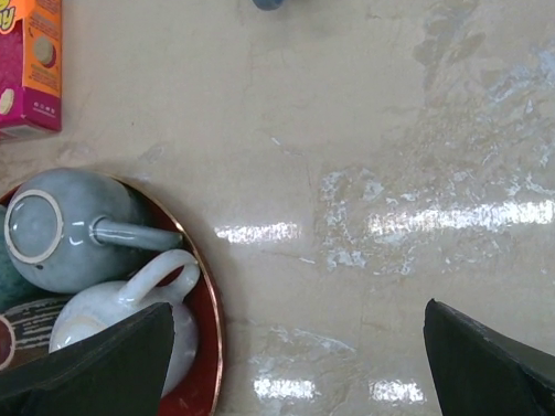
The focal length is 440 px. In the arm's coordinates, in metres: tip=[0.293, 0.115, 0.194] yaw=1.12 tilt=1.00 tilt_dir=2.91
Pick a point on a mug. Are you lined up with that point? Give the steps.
Mug: at (107, 302)
Where the gripper would land if it went straight down: (378, 305)
Gap right in the picture: about -0.169 m
Gap up in the picture: about 0.002 m
Picture right, in the arm's axes = (cos(yaw), sin(yaw)) = (cos(1.12), sin(1.12)) = (0.436, 0.900)
Picture up, in the arm's axes = (-sin(yaw), cos(yaw)) = (-0.900, 0.436)
Move = gap right * picture right + gap up * picture up = -0.169 * (0.436, 0.900) + 0.002 * (-0.900, 0.436) = (-0.075, -0.151) m
Goal = tip + move = (0.293, 0.115) + (-0.075, -0.151) = (0.218, -0.036) m
Length of the move = sqrt((-0.075)^2 + (-0.151)^2) = 0.169 m
Lined up (within 0.02 m)? 0.169 >= 0.02, so no
